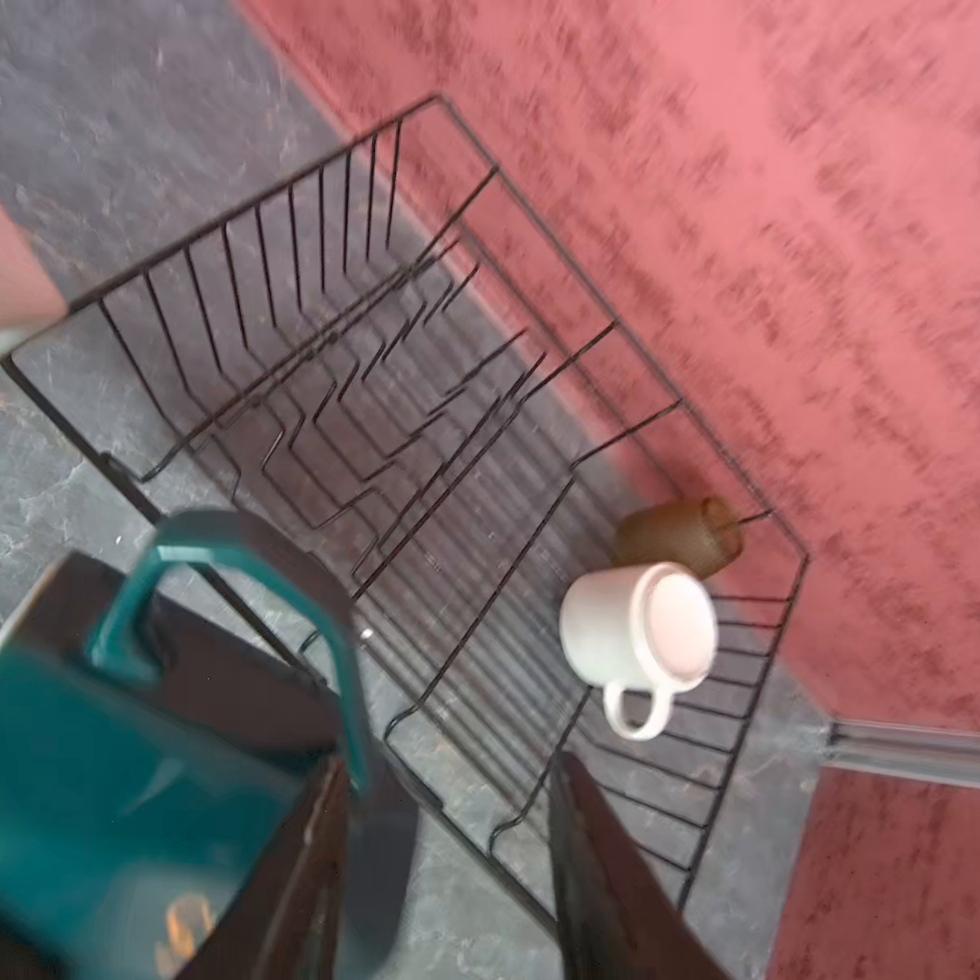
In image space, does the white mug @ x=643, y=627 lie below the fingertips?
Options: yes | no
no
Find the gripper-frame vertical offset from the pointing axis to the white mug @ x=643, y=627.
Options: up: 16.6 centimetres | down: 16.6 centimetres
down: 16.6 centimetres
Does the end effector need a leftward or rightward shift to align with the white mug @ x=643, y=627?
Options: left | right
right
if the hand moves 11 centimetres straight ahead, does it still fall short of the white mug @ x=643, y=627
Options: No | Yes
Yes
